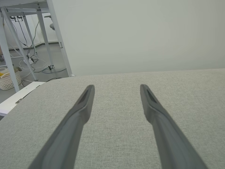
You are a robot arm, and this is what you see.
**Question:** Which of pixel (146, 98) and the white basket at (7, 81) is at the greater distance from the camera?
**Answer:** The white basket at (7, 81).

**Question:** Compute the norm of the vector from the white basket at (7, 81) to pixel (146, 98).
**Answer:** Approx. 59.5 inches.

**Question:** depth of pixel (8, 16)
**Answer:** Approx. 39.0 inches.

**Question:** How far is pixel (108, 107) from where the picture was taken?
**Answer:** Approx. 11.7 inches.

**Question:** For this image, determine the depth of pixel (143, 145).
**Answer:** Approx. 8.3 inches.

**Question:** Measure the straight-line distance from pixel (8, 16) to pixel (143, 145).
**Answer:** Approx. 58.3 inches.

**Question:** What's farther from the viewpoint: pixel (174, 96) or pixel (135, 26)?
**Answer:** Pixel (135, 26).

